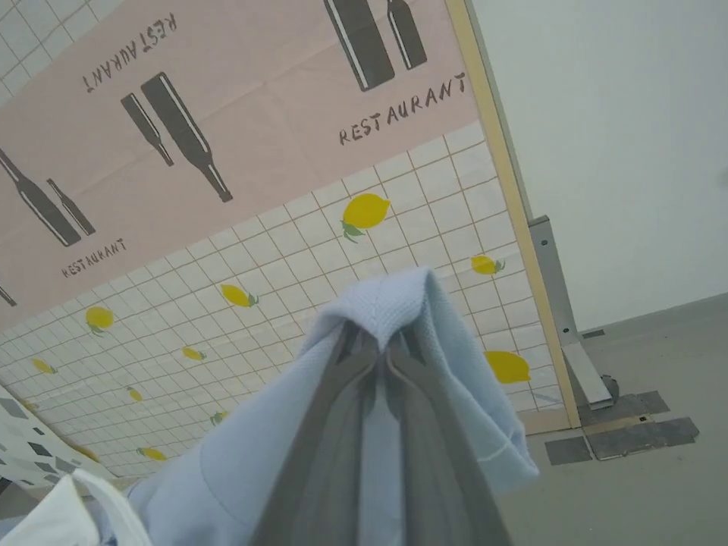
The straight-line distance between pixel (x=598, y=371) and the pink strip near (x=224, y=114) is 84.7 cm.
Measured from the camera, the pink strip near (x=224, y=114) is 50.7 cm away.
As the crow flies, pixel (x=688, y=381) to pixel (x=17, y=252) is 127.4 cm.
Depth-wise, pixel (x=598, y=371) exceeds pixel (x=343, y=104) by 29.3 cm.
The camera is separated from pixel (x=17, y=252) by 68.3 cm.
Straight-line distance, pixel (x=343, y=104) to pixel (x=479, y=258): 28.9 cm.
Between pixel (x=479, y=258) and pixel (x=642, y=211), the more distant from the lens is pixel (x=642, y=211).
